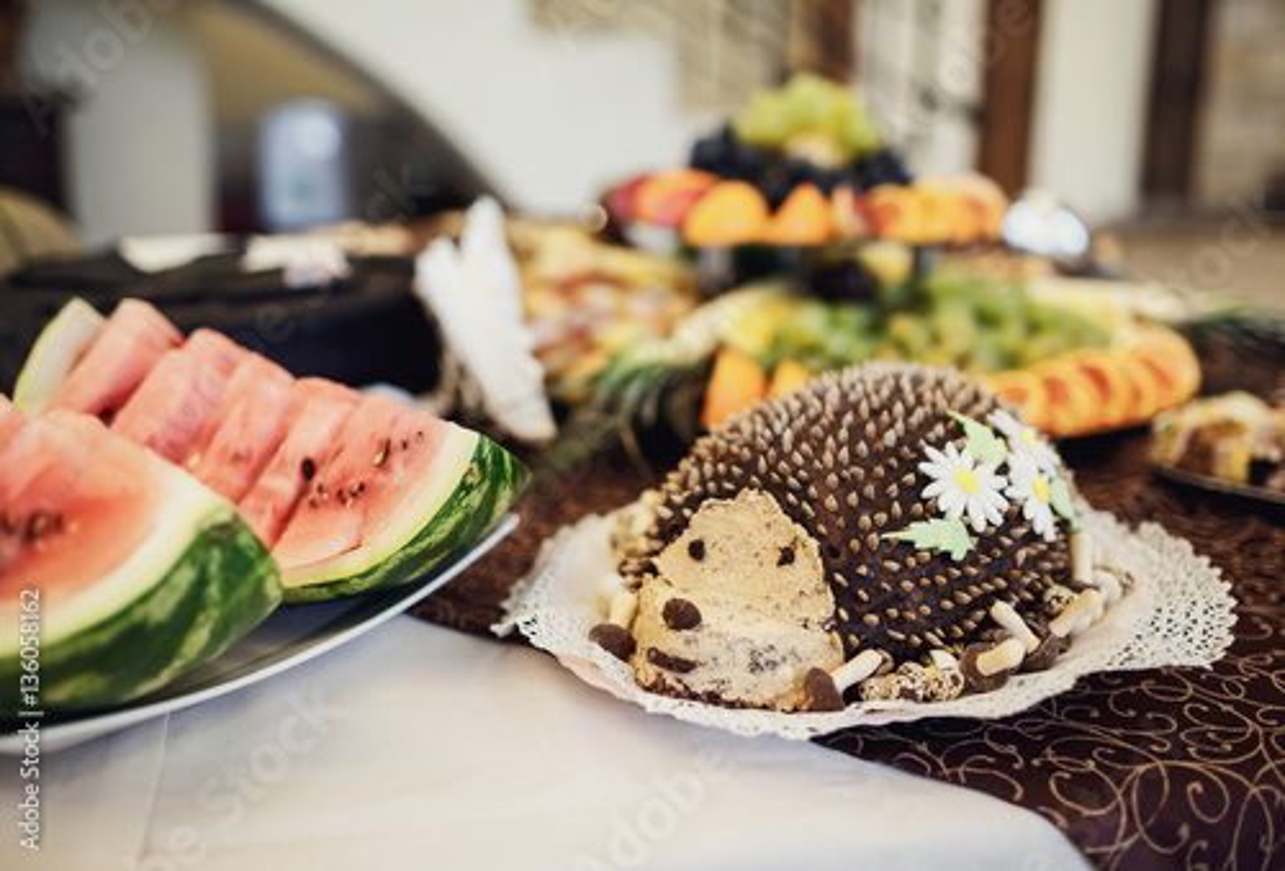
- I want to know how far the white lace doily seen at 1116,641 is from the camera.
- The white lace doily seen at 1116,641 sits about 74.1 centimeters away.
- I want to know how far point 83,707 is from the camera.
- Point 83,707 sits about 66.6 centimeters away.
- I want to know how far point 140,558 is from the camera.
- Point 140,558 sits about 64.6 centimeters away.
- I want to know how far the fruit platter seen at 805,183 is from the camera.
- The fruit platter seen at 805,183 sits about 133.3 centimeters away.
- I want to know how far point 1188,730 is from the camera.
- Point 1188,730 sits about 72.3 centimeters away.
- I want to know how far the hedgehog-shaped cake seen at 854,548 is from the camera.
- The hedgehog-shaped cake seen at 854,548 sits about 71.6 centimeters away.
